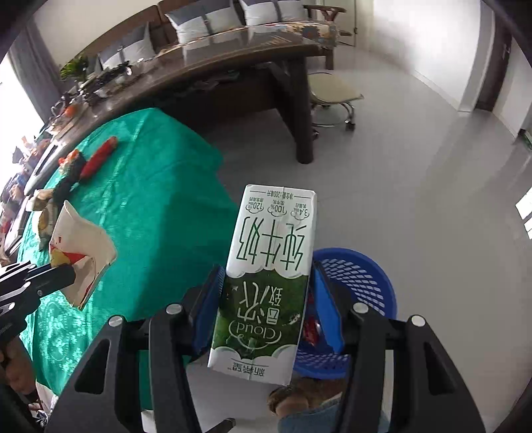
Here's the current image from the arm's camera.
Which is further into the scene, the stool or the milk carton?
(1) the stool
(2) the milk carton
(1)
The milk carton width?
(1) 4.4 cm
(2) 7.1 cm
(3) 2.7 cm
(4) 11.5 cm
(1)
